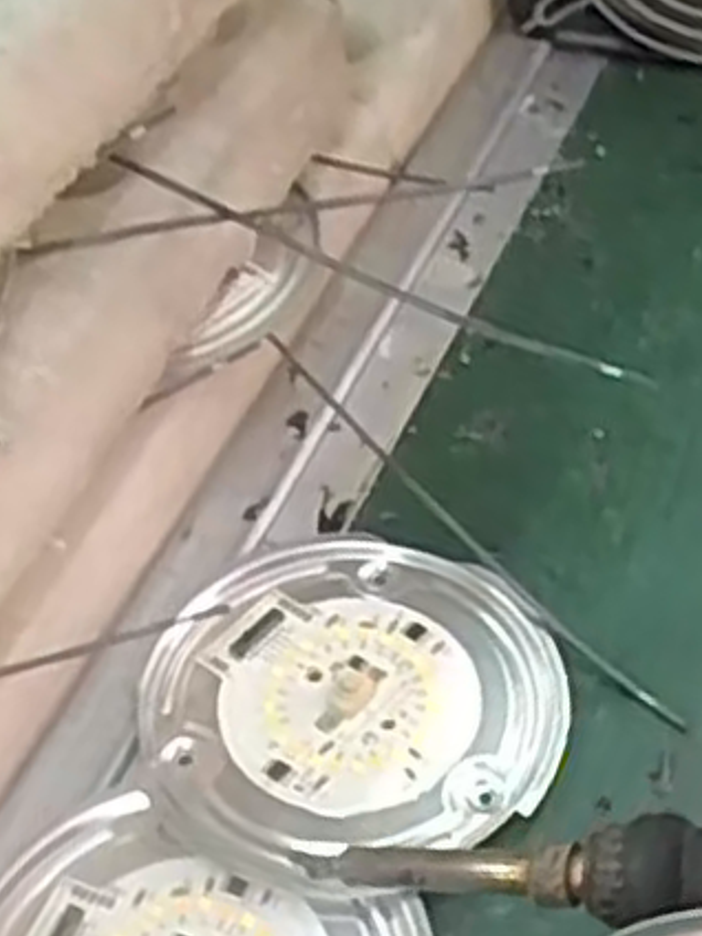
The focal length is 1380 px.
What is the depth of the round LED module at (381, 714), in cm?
35.0
